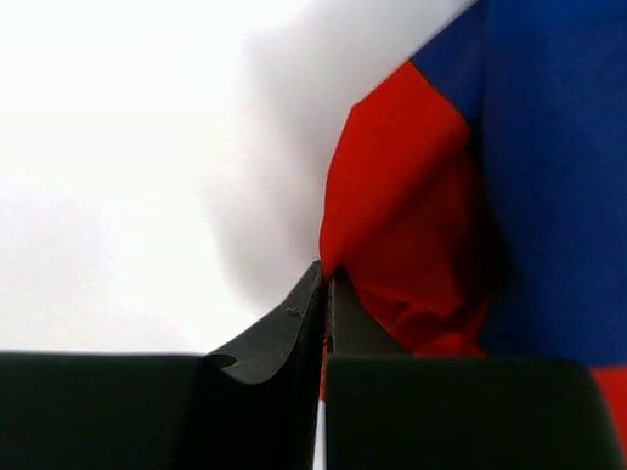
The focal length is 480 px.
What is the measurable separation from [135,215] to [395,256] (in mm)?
92

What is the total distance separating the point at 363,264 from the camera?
0.148 m

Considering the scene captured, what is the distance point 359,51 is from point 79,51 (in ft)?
0.285

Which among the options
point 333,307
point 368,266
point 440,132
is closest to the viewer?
point 333,307

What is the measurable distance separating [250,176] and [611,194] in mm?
111

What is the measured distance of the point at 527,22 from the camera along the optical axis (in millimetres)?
117

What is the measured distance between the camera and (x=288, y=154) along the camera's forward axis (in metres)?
0.163

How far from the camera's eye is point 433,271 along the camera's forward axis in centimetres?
15.4

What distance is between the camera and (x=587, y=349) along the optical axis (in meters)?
0.129

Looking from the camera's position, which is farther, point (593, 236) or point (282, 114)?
point (282, 114)

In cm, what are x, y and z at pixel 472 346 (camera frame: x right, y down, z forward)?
(5.4, 3.8, 16.2)

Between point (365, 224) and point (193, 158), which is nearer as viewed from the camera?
point (365, 224)

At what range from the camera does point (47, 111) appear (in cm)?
15.6

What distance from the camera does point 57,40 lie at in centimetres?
14.8

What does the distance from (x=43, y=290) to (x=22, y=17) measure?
9.5 centimetres

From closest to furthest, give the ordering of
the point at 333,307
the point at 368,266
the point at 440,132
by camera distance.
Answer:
the point at 333,307
the point at 440,132
the point at 368,266

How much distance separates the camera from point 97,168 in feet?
0.540

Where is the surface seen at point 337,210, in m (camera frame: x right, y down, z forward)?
(0.007, -0.007, 0.138)

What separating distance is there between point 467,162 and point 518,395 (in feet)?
0.386

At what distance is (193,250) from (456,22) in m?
0.118

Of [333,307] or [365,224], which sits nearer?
[333,307]

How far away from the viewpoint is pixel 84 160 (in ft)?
0.536

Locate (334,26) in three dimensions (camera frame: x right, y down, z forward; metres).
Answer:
(0.007, -0.066, 0.146)
